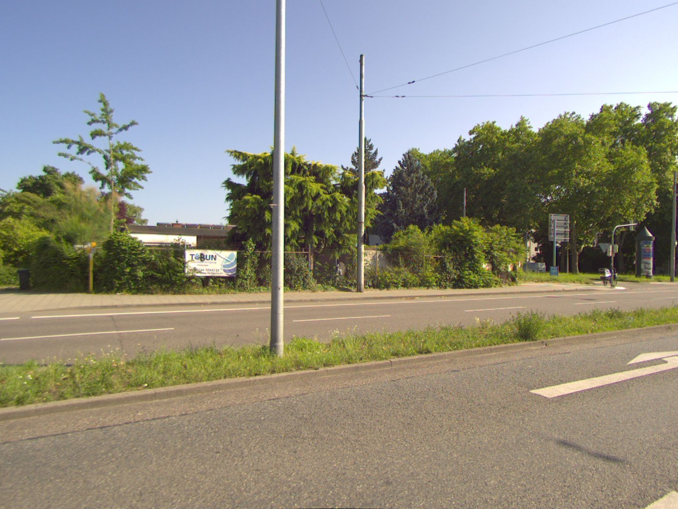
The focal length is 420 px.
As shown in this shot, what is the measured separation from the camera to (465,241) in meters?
24.2

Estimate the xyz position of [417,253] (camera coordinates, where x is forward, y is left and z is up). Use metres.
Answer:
(29.51, -5.57, 0.04)

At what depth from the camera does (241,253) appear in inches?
687

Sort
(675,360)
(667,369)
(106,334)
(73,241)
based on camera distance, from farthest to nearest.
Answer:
1. (73,241)
2. (106,334)
3. (675,360)
4. (667,369)

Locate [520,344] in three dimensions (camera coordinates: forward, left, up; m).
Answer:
(7.18, -3.13, -1.48)

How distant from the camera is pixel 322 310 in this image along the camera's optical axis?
12525 millimetres

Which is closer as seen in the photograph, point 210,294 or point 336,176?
point 210,294

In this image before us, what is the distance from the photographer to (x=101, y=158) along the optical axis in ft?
94.1

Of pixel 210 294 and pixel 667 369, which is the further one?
pixel 210 294

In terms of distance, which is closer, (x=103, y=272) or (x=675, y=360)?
(x=675, y=360)

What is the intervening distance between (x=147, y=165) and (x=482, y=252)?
78.6ft

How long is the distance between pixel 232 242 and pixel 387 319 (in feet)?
40.1

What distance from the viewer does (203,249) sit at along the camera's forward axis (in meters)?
16.9

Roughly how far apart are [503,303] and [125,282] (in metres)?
14.4

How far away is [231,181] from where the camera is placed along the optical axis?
20.0 metres

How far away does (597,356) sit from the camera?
6641 mm

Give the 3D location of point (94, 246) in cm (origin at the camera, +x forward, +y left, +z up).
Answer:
(1688, 989, 30)

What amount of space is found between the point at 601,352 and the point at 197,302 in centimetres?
1217

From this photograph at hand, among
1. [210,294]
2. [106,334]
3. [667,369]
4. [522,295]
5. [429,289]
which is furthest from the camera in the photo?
[429,289]

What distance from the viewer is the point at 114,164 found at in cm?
2878

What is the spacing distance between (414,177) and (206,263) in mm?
39051

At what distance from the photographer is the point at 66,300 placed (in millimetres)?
13714

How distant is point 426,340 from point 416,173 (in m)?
46.9
